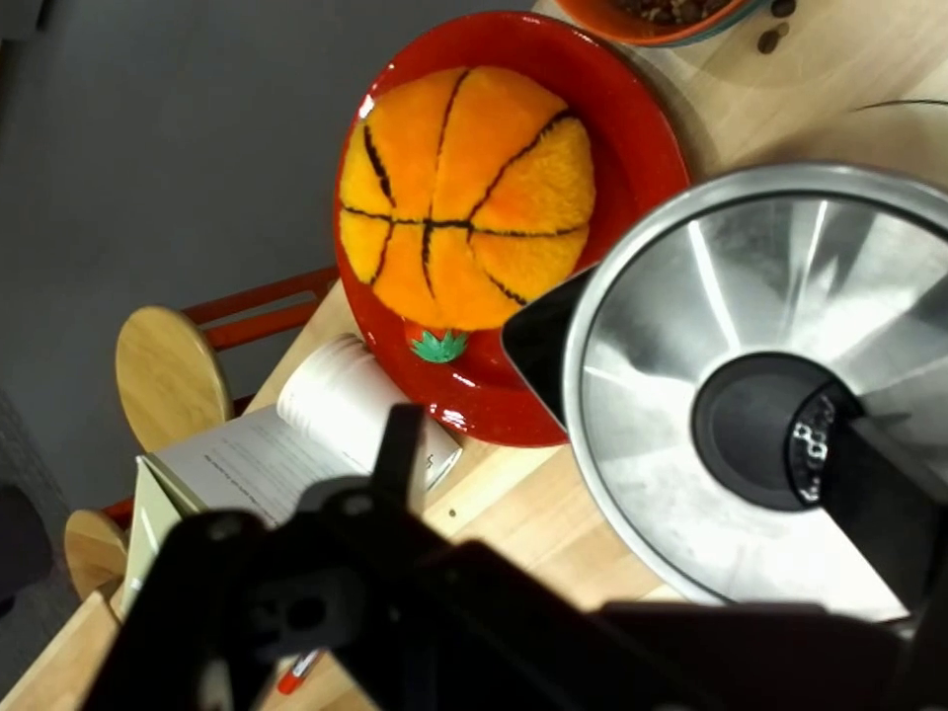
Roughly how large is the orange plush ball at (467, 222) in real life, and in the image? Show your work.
True size ≈ 13.4 cm
Opposite edges: (467, 68), (467, 330)
Apparent size = 330 - 68 = 262 px
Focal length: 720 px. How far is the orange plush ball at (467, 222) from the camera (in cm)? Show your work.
Depth = focal length * true size / apparent size = 720 * 13.4 / 262 = 36.8 cm
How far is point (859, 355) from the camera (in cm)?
15.8
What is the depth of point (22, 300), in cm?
317.5
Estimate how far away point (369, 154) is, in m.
0.370
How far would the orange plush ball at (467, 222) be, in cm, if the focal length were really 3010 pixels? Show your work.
Depth = focal length * true size / apparent size = 3010 * 13.4 / 262 = 153.9 cm
